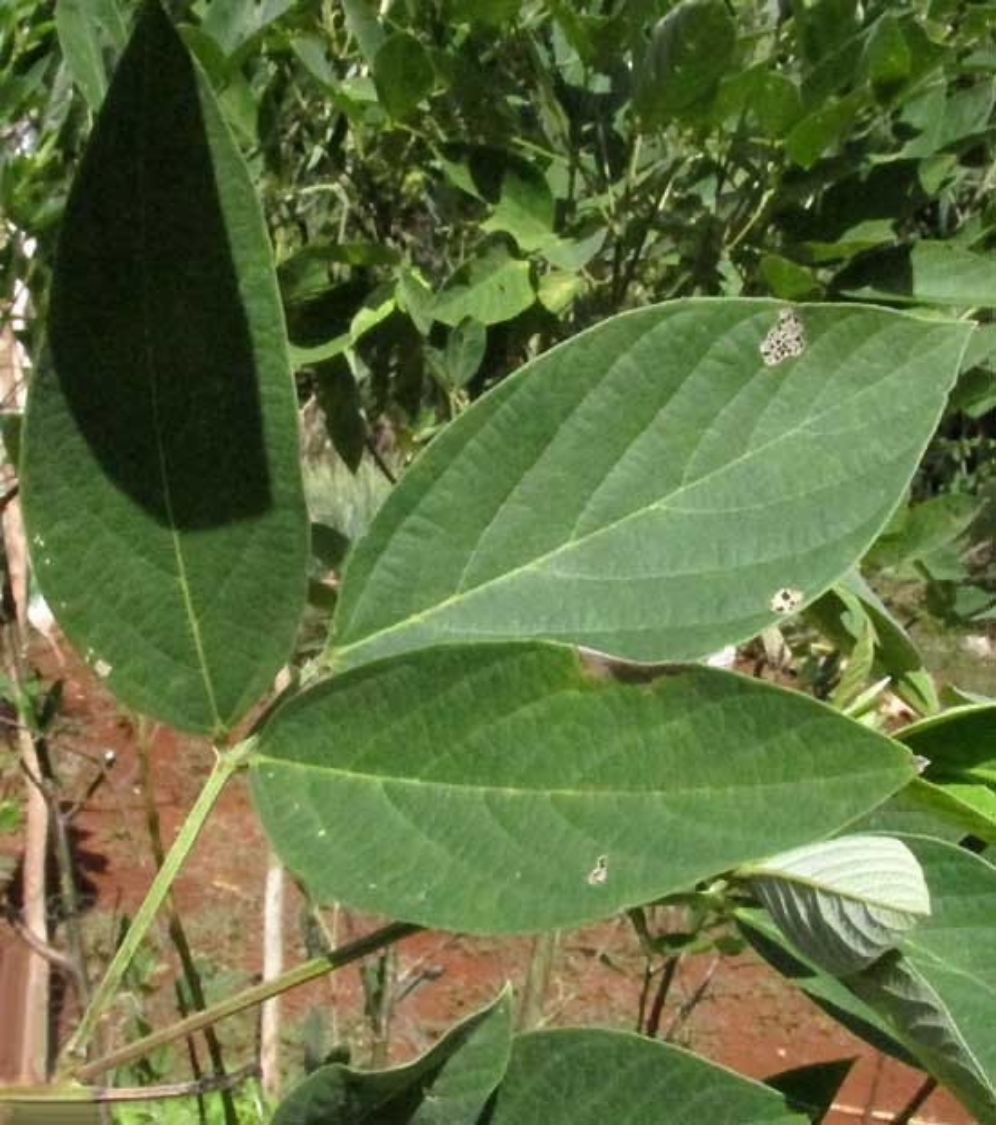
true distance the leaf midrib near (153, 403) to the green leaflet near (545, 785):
10.6 centimeters.
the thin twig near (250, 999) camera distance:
49.0 centimeters.
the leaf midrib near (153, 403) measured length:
13.2 centimeters.
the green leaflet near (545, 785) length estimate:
11.6 centimeters.
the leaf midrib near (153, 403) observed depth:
49.7 centimeters.
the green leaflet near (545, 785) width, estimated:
5.0 centimeters.
